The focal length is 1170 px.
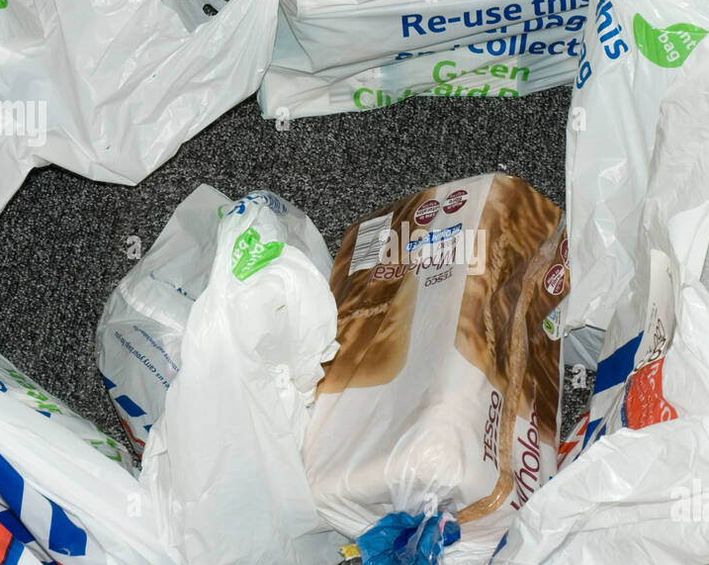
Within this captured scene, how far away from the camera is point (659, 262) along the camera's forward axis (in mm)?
909

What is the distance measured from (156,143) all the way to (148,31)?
0.37 feet

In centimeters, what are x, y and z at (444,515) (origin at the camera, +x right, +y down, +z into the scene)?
(7, 19, 95)

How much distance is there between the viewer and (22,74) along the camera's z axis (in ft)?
3.76

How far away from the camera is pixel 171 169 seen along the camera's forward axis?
51.6 inches

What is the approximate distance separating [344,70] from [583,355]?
0.40 metres

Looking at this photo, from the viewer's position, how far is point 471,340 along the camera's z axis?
0.98 m

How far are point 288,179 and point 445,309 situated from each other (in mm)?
359

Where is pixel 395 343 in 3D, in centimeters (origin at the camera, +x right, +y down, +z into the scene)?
(4, 5, 101)

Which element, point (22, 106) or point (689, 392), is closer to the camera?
point (689, 392)

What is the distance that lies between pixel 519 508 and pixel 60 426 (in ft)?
1.28

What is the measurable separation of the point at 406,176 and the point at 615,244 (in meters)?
0.32

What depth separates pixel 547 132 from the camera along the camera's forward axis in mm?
1291

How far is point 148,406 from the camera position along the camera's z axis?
3.50 ft

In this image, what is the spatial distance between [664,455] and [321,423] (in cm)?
32

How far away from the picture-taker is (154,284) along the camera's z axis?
1.08 metres

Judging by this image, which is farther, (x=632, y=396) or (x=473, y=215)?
(x=473, y=215)

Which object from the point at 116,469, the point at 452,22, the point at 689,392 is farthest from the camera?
the point at 452,22

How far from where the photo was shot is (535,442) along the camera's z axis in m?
1.01

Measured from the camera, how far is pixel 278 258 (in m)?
0.93

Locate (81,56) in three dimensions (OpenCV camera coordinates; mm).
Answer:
(-257, -213, 1124)

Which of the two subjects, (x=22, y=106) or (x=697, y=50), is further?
(x=22, y=106)

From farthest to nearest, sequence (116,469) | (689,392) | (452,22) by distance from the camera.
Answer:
1. (452,22)
2. (116,469)
3. (689,392)
